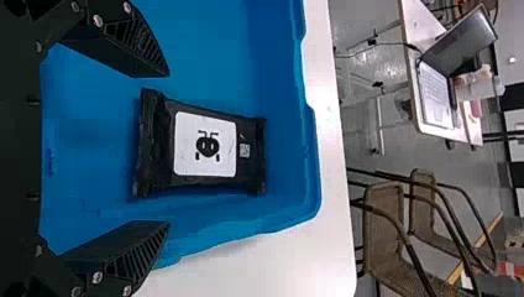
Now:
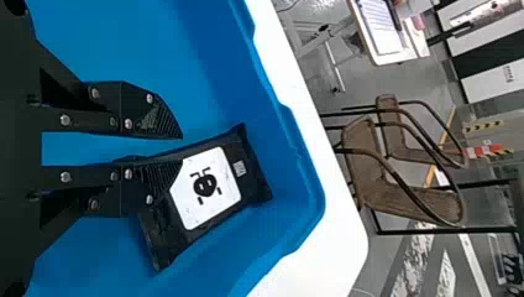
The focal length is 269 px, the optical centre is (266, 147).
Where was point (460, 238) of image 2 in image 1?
out of view
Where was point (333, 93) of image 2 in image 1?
[371, 153]
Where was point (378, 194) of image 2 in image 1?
[388, 267]
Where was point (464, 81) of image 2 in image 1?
[518, 191]
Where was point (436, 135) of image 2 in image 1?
[473, 236]
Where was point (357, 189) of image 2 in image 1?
[366, 254]
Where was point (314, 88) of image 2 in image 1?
[353, 141]
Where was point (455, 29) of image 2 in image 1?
[519, 132]
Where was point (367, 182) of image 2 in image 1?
[380, 252]
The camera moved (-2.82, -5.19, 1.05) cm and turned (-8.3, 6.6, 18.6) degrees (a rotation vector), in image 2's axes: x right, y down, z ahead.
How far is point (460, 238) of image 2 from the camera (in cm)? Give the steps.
Same point in image 1: out of view, so can't triangulate
Estimated depth ≈ 390.4 cm
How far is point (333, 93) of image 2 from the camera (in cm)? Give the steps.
Same point in image 1: (371, 153)
Lens distortion: small
With the camera's turn undone = (371, 153) rotated by (8.3, -6.6, -18.6) degrees = (329, 87)
Disparity in y = 87 - 93 = -6 px, too small to triangulate
Estimated depth ≈ 223.0 cm
